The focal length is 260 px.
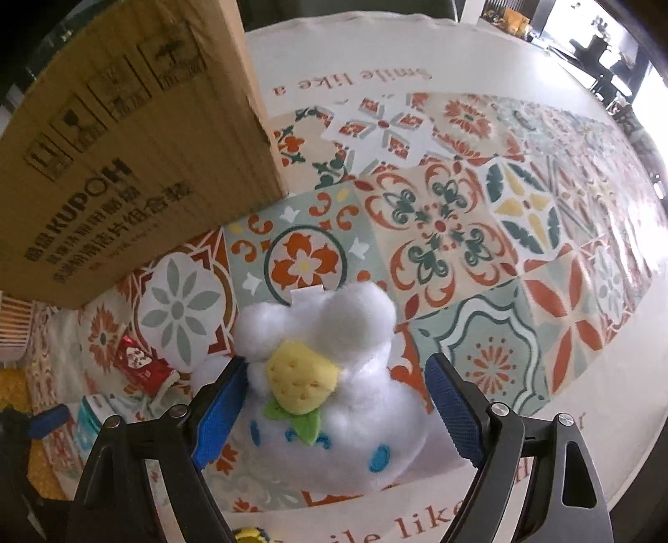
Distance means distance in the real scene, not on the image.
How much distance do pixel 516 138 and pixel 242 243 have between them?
11.90 inches

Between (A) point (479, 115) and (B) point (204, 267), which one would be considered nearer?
(B) point (204, 267)

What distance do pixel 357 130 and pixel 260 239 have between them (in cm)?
13.1

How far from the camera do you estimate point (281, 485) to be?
11.3cm

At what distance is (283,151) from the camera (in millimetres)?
189

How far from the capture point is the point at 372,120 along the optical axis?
20.1 cm

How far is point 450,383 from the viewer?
8.8cm

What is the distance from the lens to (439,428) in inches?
4.78

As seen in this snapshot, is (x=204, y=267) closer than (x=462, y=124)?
Yes

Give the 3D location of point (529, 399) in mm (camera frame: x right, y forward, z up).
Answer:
(126, 123, -74)

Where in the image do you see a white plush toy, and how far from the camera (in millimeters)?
(334,401), 90 millimeters

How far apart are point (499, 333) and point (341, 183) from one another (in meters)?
0.15

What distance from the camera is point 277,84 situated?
0.769 ft

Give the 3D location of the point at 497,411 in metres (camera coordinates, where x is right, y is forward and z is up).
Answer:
(0.053, 0.067, -0.041)

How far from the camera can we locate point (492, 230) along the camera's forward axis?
161 millimetres

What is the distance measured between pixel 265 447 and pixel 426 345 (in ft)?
0.33

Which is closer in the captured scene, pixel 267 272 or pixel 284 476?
pixel 284 476

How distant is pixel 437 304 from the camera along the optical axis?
0.14m
